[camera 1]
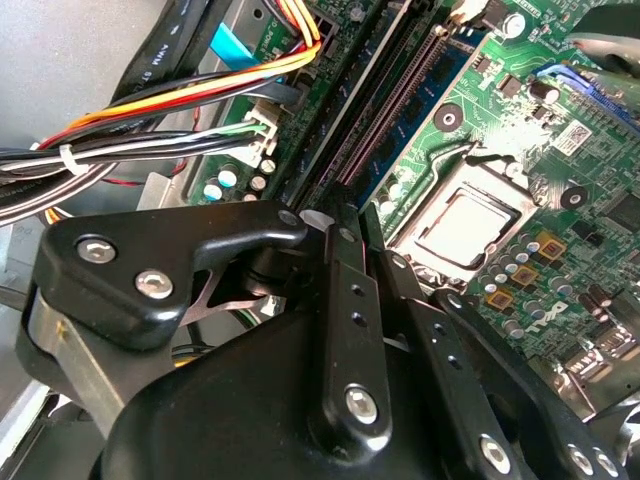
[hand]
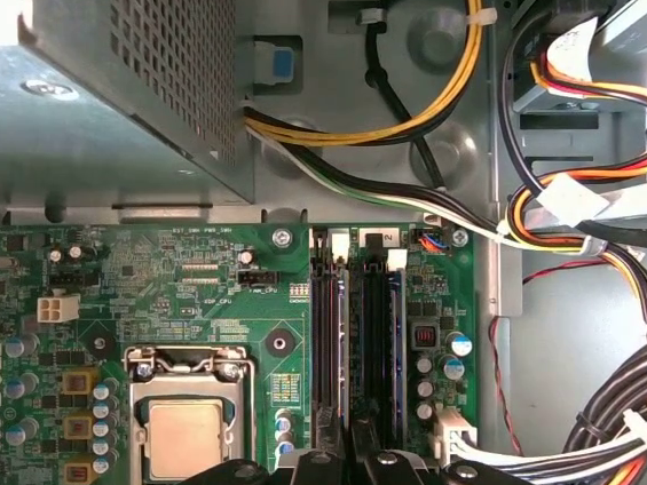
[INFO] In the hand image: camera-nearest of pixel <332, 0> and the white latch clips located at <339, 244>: the white latch clips located at <339, 244>
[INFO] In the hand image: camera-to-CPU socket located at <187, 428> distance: 7 inches
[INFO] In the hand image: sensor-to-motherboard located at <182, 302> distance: 7 inches
